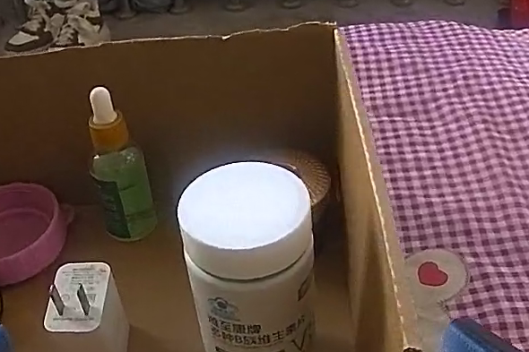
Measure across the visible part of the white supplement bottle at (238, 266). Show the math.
Physical size: about 4.7 cm
Opposite edges: (188, 272), (313, 259)
Apparent size = sqrt((313 - 188)^2 + (272 - 259)^2) = 126 px
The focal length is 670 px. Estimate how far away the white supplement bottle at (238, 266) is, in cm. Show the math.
Depth = focal length * physical size / apparent size = 670 * 4.7 / 126 = 25.0 cm
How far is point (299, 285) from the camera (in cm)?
24.9
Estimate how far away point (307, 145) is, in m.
0.37
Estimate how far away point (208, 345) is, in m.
0.28
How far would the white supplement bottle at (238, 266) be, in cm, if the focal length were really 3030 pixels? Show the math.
Depth = focal length * physical size / apparent size = 3030 * 4.7 / 126 = 113.0 cm
